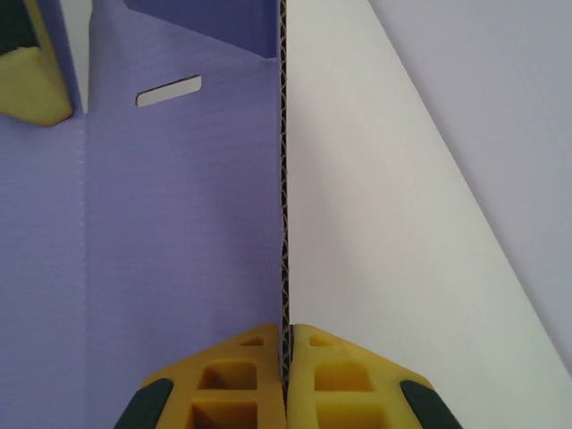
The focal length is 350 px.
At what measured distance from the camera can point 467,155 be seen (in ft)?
1.560

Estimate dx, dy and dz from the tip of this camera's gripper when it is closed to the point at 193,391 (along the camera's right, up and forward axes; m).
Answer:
(-0.018, 0.004, -0.032)

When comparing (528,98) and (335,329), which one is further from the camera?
(528,98)

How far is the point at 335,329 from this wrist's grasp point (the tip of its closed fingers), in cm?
21.8

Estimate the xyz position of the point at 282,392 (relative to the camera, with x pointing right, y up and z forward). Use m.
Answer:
(-0.001, -0.033, 0.064)

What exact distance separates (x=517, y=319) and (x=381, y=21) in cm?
45.0

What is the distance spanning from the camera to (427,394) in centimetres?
6.1

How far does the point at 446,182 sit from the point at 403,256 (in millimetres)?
150

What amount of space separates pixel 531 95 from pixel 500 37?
76mm

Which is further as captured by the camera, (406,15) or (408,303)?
(406,15)

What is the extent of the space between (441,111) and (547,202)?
175mm

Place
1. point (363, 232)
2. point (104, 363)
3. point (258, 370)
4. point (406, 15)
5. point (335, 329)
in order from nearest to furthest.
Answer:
point (258, 370) < point (104, 363) < point (335, 329) < point (363, 232) < point (406, 15)

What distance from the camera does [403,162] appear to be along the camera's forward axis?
424 millimetres

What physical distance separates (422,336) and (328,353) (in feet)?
1.027

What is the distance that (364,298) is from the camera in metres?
0.325

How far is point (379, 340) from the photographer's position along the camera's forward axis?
31.8cm

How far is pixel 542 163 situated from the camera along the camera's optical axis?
0.409 meters

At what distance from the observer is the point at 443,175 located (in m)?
0.460

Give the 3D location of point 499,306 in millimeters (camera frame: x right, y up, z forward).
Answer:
(262, -114, 428)

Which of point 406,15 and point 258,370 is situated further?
point 406,15

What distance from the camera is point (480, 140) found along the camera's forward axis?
17.97 inches

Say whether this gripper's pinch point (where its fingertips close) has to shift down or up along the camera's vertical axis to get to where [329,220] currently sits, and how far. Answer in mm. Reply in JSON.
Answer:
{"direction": "up", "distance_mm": 30}

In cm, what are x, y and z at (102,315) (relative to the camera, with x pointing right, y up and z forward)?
(-10.8, -5.9, 20.1)

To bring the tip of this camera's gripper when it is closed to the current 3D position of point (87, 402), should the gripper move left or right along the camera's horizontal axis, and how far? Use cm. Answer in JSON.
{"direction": "left", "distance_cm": 11.3}

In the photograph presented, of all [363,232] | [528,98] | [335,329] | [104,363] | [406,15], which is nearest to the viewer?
[104,363]

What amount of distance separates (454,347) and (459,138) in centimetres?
27.5

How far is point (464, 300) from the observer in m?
0.398
